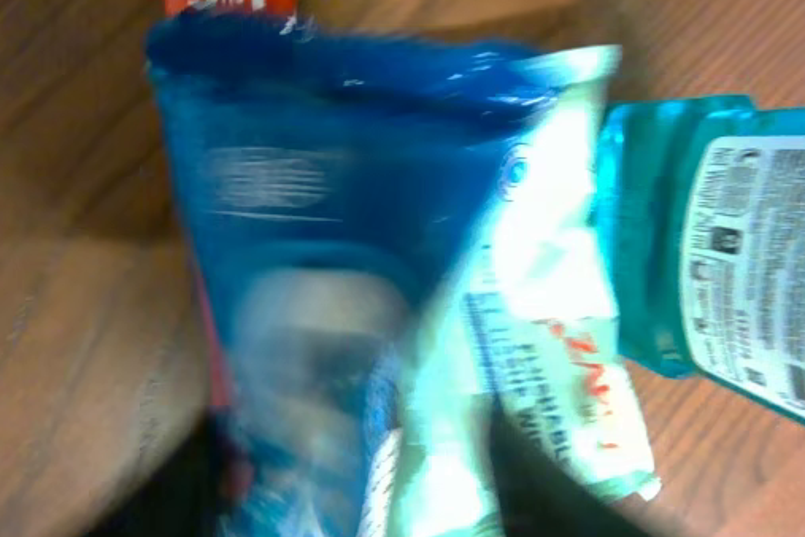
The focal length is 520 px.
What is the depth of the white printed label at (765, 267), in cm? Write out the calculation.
Physical size ≈ 5.6 cm
Opposite edges: (765, 137), (765, 399)
Size in pixels = 399 - 137 = 262 px
Distance = focal length · physical size / size in pixels = 520 · 5.6 / 262 = 11.1 cm
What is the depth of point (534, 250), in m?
0.14
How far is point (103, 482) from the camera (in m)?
0.14
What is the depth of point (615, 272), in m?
0.14
